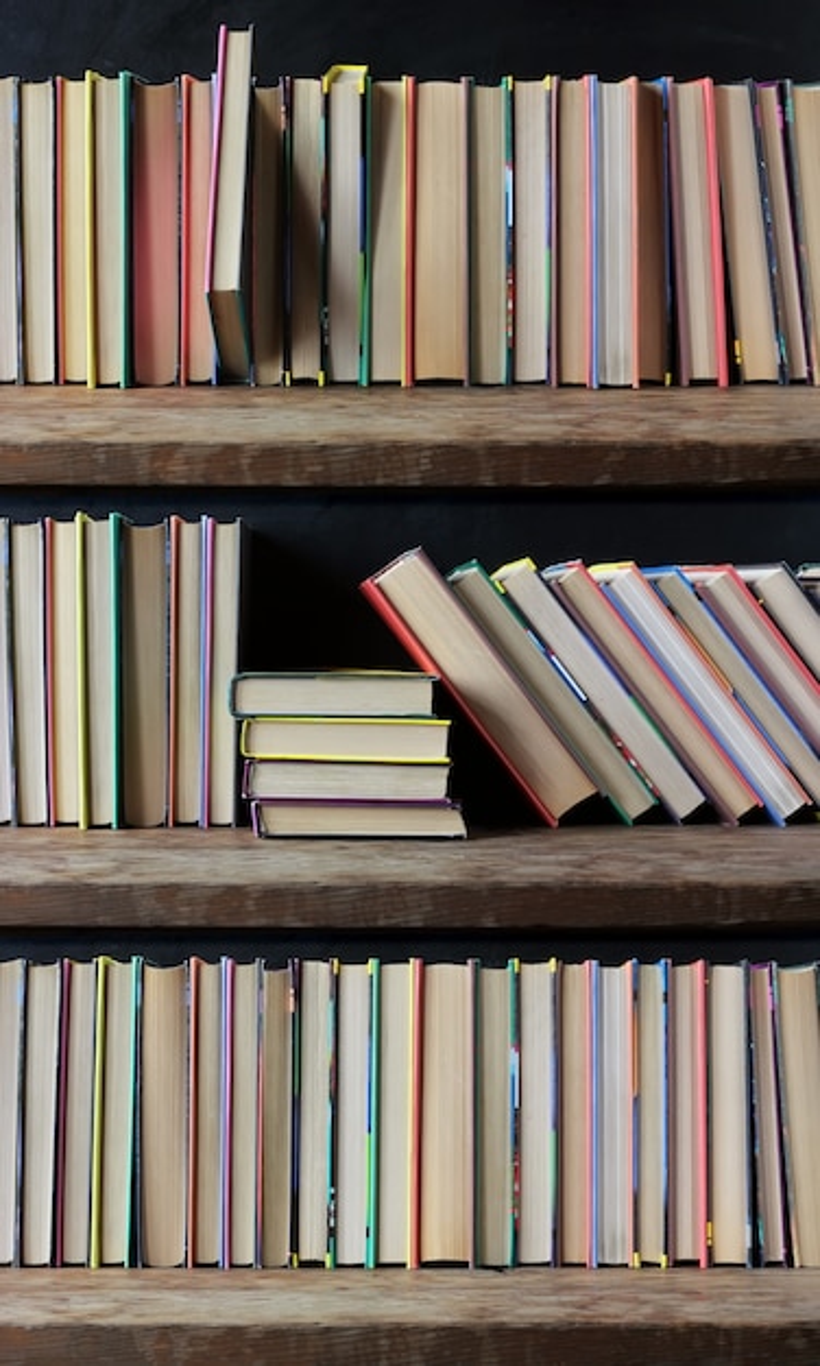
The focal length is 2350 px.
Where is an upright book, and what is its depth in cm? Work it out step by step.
Pixel: (478, 681)
Edge pixels: (389, 564), (576, 806)
Size in the image = √((576 − 389)² + (806 − 564)²) = 306 px
Real size ≈ 21.0 cm
Depth = focal length × real size / size in the image = 2350 × 21.0 / 306 = 161.3 cm
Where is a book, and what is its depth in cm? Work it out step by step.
Pixel: (232, 204)
Edge pixels: (227, 378), (232, 29)
Size in the image = √((232 − 227)² + (378 − 29)²) = 349 px
Real size ≈ 22.9 cm
Depth = focal length × real size / size in the image = 2350 × 22.9 / 349 = 154.2 cm
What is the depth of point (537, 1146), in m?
1.601
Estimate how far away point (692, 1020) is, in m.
1.616
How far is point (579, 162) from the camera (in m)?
1.633
